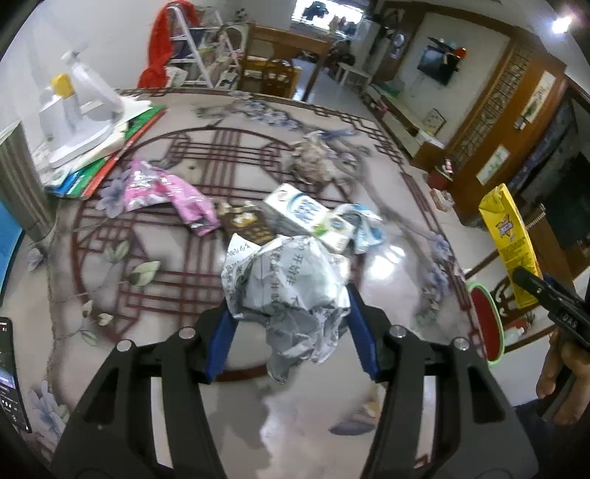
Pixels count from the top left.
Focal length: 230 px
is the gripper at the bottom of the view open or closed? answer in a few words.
open, around crumpled paper
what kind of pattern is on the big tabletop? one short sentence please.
it has a dark red lattice design with flowers and leaves.
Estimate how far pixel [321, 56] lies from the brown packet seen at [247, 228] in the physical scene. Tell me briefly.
About 106.1 centimetres apart.
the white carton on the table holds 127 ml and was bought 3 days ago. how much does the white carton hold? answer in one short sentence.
the white carton holds 127 ml.
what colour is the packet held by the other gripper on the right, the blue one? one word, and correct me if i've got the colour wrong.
yellow
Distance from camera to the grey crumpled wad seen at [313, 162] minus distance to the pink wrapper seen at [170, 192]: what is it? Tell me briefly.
9.6 centimetres farther.
